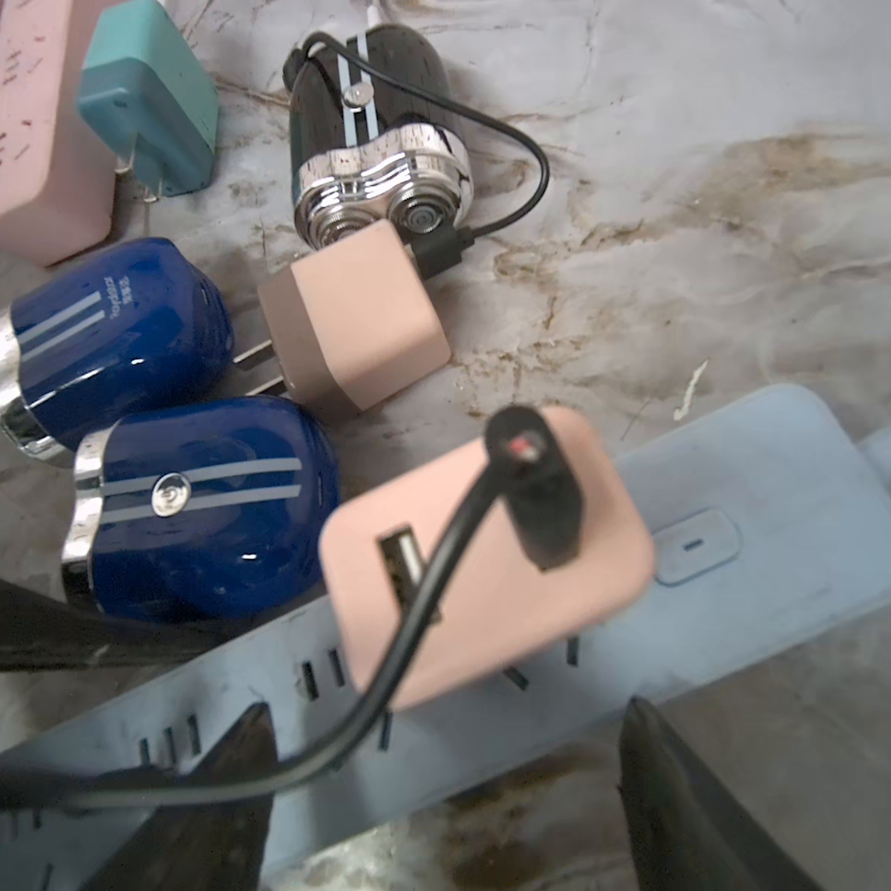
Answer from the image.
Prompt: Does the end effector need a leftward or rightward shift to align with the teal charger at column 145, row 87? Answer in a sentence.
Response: To reach the teal charger at column 145, row 87, the hand has to go left.

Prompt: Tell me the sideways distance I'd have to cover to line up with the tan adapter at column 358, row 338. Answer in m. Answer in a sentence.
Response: The TCP must translate sideways to align with the tan adapter at column 358, row 338, by 0.025m to the left.

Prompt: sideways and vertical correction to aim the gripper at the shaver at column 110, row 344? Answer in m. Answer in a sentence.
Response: To face the shaver at column 110, row 344 head-on, the hand should translate 0.100m to the left and 0.047m up.

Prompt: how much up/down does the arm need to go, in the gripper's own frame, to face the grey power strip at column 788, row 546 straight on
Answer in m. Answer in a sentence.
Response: In the tool frame, the up-or-down offset from the tool line to the grey power strip at column 788, row 546 is 0.025m up.

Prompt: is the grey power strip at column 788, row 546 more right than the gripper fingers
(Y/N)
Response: Y

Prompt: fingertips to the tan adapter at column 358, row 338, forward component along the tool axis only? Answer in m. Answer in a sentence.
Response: The remaining forward travel before the fingers are even with the tan adapter at column 358, row 338 is 0.067m.

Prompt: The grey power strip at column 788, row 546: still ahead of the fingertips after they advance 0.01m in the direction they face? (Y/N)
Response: Y

